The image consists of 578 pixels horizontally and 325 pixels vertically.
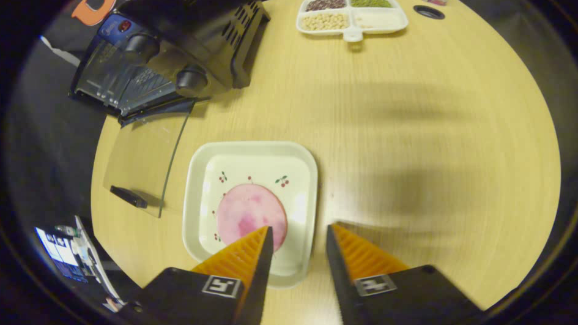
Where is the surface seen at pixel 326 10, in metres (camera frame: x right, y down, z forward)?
(0.055, -0.262, 0.209)

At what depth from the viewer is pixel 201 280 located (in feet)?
0.23

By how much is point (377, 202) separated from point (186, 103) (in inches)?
10.31

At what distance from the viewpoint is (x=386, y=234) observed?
13.8 cm

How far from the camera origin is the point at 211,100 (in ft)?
0.83

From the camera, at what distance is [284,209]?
177 mm

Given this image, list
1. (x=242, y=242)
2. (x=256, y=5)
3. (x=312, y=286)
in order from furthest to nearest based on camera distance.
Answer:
(x=256, y=5)
(x=312, y=286)
(x=242, y=242)

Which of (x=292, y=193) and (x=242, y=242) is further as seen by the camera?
(x=292, y=193)

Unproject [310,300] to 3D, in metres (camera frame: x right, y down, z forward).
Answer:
(0.019, 0.153, 0.146)

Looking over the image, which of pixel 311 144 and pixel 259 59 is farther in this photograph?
pixel 259 59

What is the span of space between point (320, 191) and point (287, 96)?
0.12 meters

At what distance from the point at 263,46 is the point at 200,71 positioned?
131 millimetres

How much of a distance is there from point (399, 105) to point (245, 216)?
191 mm

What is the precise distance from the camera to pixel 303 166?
0.588 feet

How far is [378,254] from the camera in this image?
97 millimetres

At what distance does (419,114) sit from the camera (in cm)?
14.8

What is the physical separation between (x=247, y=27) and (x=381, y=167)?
0.28 metres

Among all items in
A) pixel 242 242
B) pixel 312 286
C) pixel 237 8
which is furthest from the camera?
pixel 237 8

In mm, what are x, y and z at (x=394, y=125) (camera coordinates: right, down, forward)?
(95, -37, 156)

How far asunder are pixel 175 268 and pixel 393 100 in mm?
221

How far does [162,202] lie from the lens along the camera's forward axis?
24.3 centimetres

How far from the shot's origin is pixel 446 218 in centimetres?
12.0

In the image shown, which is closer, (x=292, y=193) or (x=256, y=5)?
(x=292, y=193)
